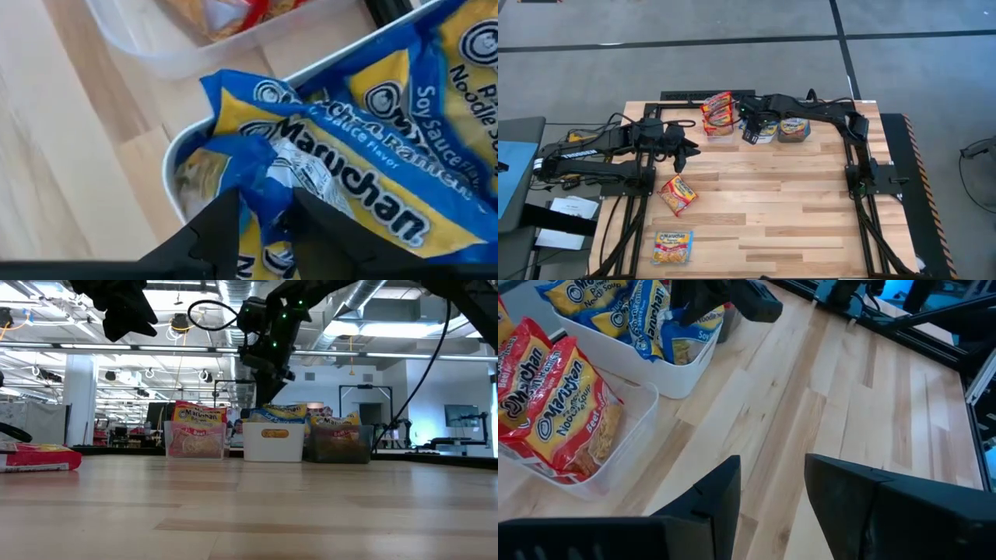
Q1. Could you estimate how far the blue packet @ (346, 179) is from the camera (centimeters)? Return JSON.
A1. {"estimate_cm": 13.3}

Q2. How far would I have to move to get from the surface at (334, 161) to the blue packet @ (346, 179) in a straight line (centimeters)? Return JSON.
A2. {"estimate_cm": 0.9}

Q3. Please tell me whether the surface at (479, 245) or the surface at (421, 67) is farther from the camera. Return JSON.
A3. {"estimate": "surface at (421, 67)"}

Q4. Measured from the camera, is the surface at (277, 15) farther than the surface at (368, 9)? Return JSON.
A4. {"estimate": false}

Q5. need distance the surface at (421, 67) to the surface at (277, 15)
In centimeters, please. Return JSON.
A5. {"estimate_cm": 9.3}

